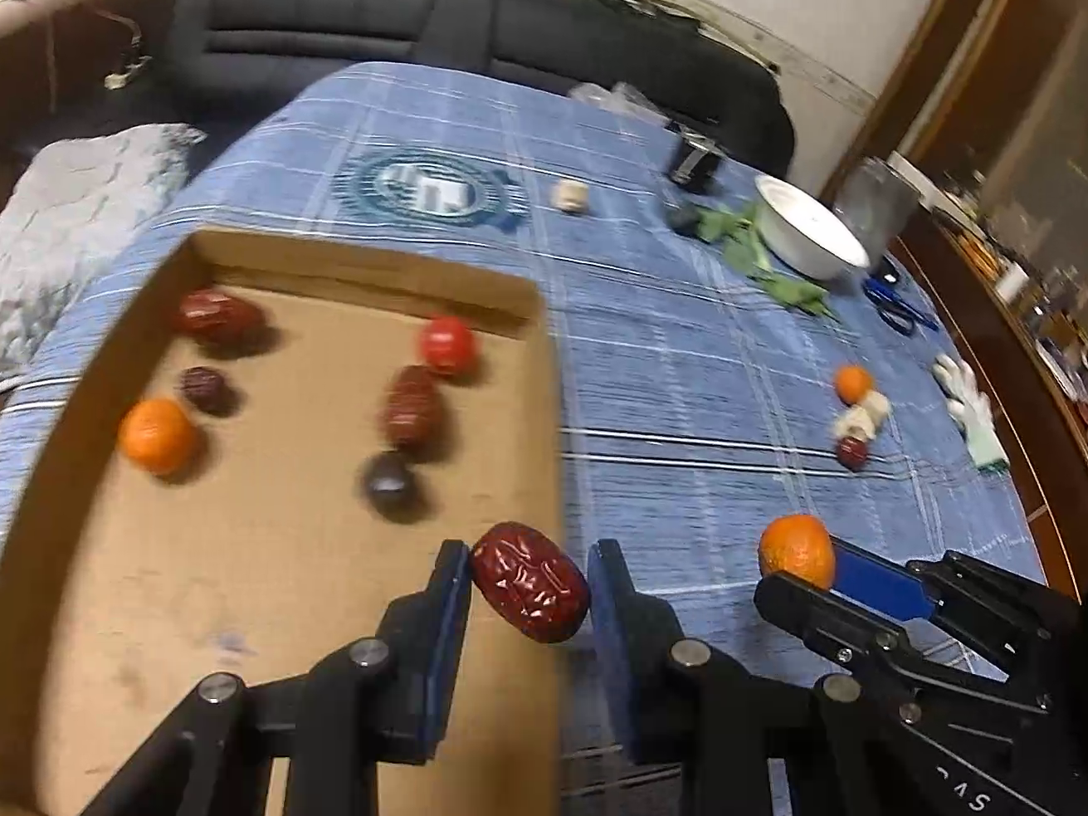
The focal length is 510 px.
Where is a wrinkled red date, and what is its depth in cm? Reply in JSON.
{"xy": [529, 592], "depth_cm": 10.6}
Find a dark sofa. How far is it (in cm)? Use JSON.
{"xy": [452, 42], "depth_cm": 97.1}
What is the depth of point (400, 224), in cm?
31.6
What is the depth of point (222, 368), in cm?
21.3
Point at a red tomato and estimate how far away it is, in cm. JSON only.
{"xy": [448, 345], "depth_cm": 23.3}
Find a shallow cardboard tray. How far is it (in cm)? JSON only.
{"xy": [203, 598], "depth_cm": 15.3}
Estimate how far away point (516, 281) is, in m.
0.253
